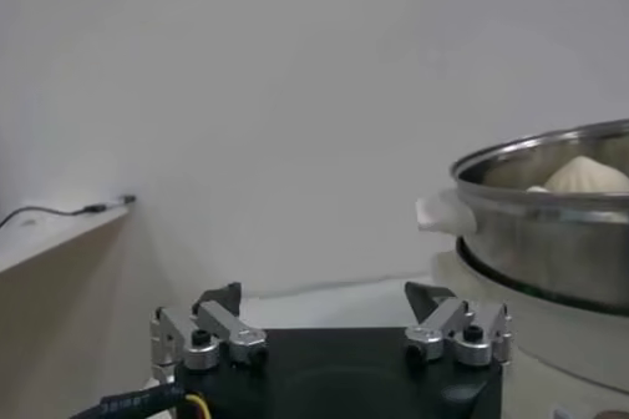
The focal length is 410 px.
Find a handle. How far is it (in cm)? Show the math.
Position in the image: (444, 213)
Edge pixels: (418, 219), (468, 209)
Size in the image = sqrt((468 - 418)^2 + (219 - 209)^2) = 51 px
Real size: about 4.0 cm
Depth = focal length * real size / size in the image = 410 * 4.0 / 51 = 32.2 cm
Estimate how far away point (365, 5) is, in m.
0.61
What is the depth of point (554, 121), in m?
0.60
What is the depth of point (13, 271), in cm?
77.2
